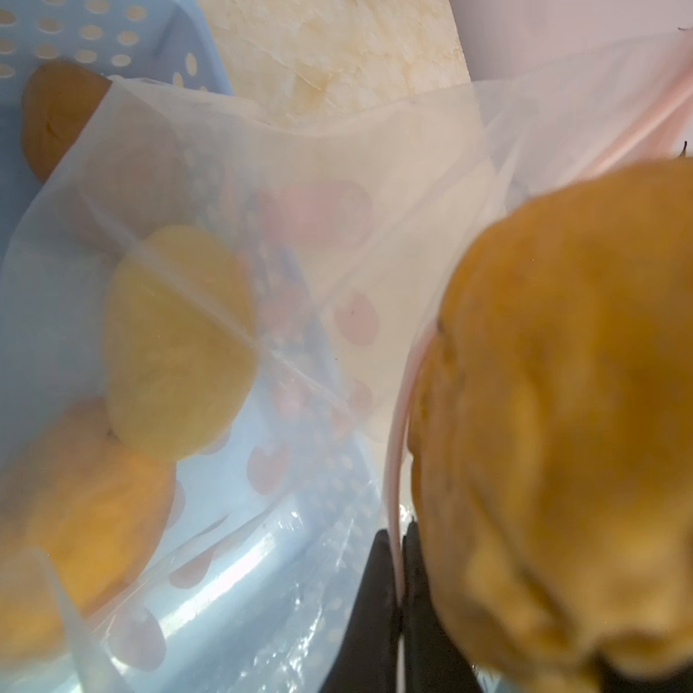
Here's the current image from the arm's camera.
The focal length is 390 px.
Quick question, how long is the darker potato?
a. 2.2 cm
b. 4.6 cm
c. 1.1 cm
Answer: b
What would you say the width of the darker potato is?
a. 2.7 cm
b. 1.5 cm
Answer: a
